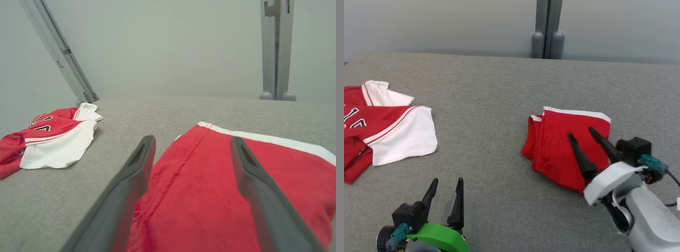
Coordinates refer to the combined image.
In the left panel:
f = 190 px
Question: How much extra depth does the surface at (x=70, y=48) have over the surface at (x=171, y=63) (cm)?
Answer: 28.9 centimetres

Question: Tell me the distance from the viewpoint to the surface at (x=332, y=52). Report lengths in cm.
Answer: 44.5 centimetres

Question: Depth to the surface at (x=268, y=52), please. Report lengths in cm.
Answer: 53.7 centimetres

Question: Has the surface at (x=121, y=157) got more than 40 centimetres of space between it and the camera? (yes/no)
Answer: No

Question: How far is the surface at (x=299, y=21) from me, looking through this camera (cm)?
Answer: 45.2 centimetres

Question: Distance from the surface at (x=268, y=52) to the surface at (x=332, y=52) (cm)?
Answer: 16.1 centimetres

